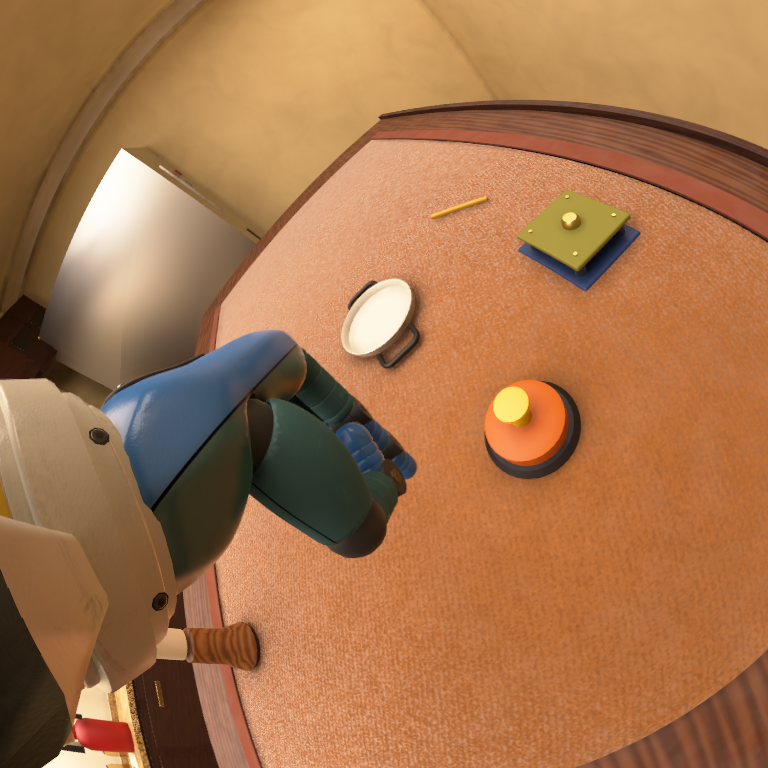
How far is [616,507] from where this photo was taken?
9.51 inches

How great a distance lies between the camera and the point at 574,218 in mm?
347

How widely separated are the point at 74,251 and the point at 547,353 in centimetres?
314.5

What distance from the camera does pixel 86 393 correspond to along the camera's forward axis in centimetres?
255.8

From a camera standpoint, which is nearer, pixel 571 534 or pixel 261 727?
pixel 571 534

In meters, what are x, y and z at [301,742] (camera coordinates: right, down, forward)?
(-0.126, 0.547, 0.289)

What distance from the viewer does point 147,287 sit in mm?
2196

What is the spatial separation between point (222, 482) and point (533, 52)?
131.83 inches

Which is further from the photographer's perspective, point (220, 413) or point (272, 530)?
point (272, 530)

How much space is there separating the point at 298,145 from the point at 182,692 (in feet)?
13.488

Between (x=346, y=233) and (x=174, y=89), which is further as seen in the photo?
(x=174, y=89)

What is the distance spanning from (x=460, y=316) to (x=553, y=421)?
0.755 feet

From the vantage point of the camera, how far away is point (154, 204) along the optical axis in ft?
6.009

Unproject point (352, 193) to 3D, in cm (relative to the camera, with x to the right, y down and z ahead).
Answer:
(-10.7, -64.6, 101.0)

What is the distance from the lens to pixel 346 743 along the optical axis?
0.260 meters

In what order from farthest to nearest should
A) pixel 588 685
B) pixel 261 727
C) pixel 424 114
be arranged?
pixel 424 114 → pixel 261 727 → pixel 588 685

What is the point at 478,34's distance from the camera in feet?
5.741

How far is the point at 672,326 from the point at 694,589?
0.857ft

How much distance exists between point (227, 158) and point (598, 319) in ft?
10.398

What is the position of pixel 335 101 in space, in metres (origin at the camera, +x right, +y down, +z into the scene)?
(-0.435, -2.532, 2.240)

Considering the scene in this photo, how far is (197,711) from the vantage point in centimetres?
100.8

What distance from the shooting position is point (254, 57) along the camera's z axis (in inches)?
67.64

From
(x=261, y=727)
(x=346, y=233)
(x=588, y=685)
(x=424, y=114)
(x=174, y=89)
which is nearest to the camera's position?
(x=588, y=685)
